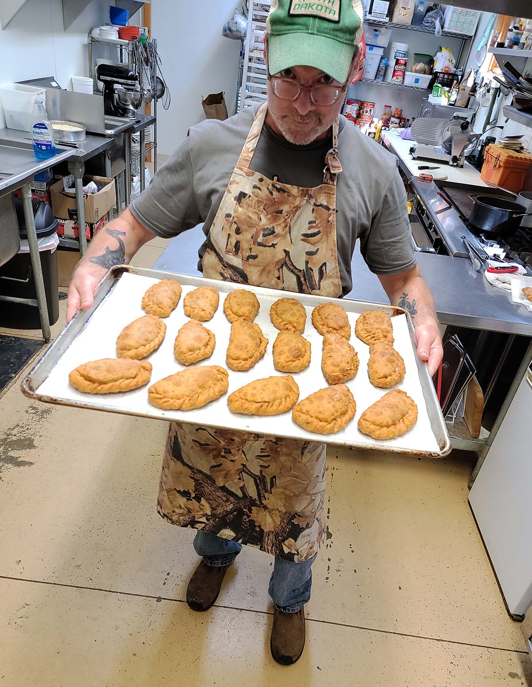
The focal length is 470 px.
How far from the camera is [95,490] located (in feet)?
6.81

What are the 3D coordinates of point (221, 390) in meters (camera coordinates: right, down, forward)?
(-0.10, 0.11, 1.09)

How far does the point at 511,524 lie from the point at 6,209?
2.74 meters

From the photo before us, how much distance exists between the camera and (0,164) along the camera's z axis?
265 cm

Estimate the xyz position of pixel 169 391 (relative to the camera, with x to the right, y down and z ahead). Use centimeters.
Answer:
(-22, 11, 104)

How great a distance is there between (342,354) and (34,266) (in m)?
2.21

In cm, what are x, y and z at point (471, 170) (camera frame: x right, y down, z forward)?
(176, -148, 400)

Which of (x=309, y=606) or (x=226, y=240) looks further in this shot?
(x=309, y=606)

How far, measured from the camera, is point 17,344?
2.91 meters

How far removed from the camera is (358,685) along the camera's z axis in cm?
156

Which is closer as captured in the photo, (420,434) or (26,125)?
(420,434)

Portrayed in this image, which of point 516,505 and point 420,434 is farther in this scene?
point 516,505

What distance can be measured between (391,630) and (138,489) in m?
1.18

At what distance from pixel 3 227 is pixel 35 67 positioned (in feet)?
6.75

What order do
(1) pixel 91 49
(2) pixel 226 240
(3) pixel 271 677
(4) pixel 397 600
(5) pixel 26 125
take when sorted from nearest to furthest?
(2) pixel 226 240 < (3) pixel 271 677 < (4) pixel 397 600 < (5) pixel 26 125 < (1) pixel 91 49

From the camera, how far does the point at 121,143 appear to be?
13.4ft

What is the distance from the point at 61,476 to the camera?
2.12m

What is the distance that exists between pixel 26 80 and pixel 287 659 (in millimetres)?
4088

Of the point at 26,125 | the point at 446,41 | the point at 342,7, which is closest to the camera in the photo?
the point at 342,7

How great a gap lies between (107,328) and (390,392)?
740 millimetres

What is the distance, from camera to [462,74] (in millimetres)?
5258

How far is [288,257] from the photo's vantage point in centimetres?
132

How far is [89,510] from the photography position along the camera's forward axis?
6.53 feet
